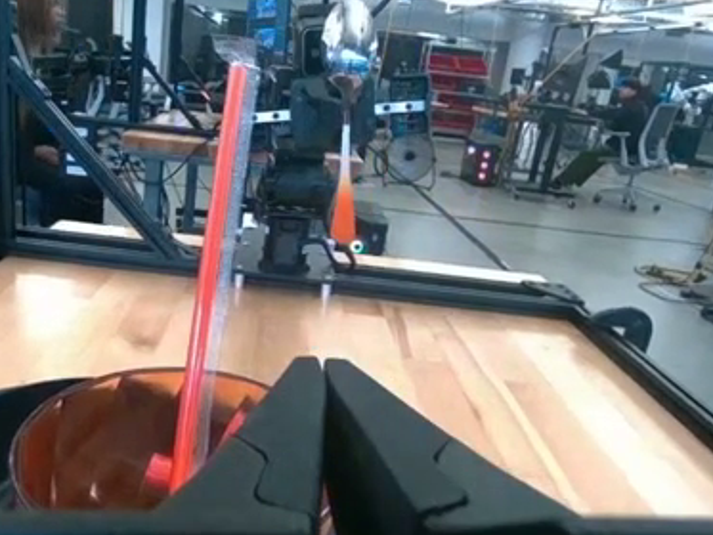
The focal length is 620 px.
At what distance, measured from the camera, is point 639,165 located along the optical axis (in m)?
5.205

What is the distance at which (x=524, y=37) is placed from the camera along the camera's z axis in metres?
4.916

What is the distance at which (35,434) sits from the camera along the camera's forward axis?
172mm

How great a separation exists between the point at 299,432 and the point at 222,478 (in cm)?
1.4

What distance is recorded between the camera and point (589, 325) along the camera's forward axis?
82.9 cm

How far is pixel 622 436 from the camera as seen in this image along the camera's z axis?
0.588 metres

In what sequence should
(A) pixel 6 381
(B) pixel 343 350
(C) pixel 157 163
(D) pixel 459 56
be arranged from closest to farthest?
(A) pixel 6 381 < (B) pixel 343 350 < (C) pixel 157 163 < (D) pixel 459 56

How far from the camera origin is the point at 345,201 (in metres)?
0.733

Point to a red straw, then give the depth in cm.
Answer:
(209,256), 21.8 cm

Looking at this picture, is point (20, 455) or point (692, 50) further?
point (692, 50)

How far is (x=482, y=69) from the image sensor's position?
15.974 feet

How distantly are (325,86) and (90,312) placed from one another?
1.091 ft

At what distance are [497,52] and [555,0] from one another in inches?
20.34

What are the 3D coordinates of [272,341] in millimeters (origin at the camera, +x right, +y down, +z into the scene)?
(-88, 76, 641)

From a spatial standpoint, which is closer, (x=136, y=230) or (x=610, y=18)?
(x=136, y=230)

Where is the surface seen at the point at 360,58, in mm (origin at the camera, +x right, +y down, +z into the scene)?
(1, -186, 571)

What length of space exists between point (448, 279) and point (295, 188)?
296mm

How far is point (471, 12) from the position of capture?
4790 millimetres
